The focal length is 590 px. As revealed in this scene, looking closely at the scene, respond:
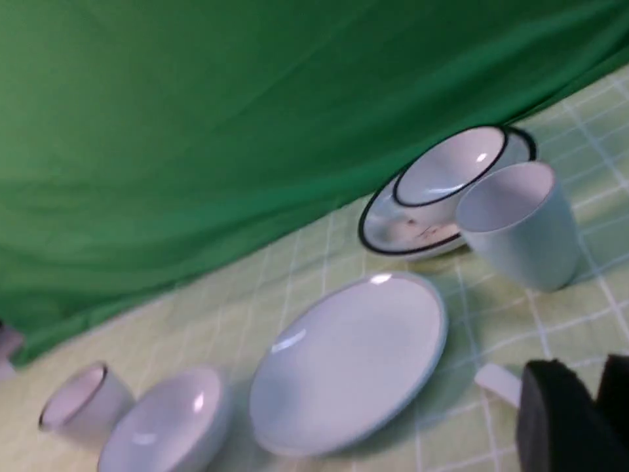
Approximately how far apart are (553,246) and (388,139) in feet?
1.083

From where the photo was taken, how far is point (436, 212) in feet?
1.592

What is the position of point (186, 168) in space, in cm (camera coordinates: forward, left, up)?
(74.0, 15.5, 8.2)

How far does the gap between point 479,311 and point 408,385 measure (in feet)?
0.268

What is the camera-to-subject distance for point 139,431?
0.539 meters

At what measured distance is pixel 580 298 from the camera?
0.392m

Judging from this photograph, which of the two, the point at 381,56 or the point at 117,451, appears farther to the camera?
the point at 381,56

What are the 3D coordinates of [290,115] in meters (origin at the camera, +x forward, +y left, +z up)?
(0.682, 0.027, 0.137)

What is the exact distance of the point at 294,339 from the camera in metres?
0.531

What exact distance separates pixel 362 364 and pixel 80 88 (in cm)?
46.7

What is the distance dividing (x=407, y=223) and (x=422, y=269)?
79 millimetres

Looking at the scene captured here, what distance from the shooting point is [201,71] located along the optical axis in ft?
2.197

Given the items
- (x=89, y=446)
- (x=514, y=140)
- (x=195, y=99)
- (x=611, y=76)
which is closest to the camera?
(x=514, y=140)

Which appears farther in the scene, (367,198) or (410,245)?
(367,198)

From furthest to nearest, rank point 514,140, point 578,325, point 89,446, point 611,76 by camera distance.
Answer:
point 611,76
point 89,446
point 514,140
point 578,325

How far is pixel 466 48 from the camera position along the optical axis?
612mm

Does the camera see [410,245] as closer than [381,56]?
Yes

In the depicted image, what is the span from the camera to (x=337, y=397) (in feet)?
1.484

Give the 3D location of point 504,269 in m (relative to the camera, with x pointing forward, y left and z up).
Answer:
(0.403, -0.132, -0.023)

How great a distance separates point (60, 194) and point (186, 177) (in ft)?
0.566

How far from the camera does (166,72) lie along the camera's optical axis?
676mm

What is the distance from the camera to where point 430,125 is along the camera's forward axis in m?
0.661

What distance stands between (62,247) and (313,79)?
430 mm
